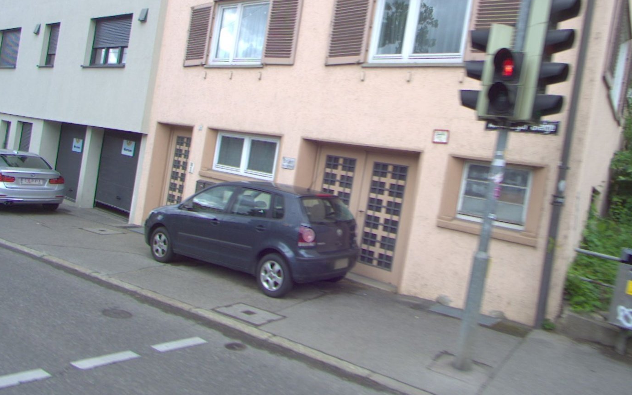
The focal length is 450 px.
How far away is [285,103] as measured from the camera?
8.69 metres

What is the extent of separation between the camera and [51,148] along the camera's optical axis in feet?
49.8

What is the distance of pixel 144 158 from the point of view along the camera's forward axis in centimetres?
1147

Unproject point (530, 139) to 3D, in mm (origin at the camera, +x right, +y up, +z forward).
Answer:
(2905, 761, 5929)

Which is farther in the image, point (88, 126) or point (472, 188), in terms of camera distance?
point (88, 126)

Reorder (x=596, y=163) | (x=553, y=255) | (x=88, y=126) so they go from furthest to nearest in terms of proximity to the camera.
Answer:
1. (x=88, y=126)
2. (x=596, y=163)
3. (x=553, y=255)

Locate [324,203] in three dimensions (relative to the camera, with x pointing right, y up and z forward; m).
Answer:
(0.14, -0.09, 7.08)

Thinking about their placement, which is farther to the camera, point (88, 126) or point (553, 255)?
point (88, 126)

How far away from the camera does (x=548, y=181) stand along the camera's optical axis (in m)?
5.73

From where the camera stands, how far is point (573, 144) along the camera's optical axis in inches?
217

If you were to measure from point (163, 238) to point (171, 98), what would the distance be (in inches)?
179

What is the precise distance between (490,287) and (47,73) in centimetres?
1481

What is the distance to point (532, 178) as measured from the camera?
601 centimetres

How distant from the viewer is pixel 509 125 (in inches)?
163

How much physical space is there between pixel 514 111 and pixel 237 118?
6.58 metres

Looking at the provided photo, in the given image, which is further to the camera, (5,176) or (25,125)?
(25,125)

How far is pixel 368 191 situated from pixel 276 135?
231 centimetres

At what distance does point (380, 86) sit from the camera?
7.38 metres

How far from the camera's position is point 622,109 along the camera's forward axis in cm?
786

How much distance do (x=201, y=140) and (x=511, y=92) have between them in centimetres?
760

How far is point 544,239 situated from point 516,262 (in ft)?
1.56

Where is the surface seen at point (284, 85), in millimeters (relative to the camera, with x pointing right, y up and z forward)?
(-592, 2080, 8749)

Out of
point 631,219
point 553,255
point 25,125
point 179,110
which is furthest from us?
point 25,125
